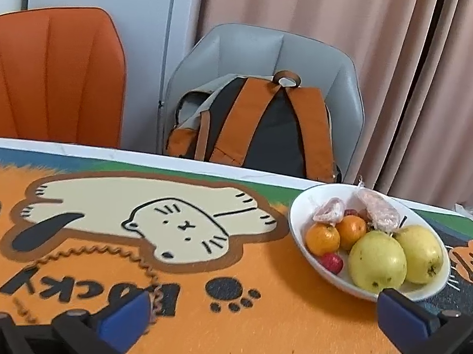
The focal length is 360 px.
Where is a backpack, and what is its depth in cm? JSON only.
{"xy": [264, 124], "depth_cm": 75.5}
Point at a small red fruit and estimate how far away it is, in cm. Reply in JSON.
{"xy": [332, 262], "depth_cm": 37.5}
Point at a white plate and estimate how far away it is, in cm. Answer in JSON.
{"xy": [307, 196], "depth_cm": 44.8}
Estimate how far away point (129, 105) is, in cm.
103.2
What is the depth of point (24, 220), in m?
0.354
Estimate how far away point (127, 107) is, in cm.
103.5
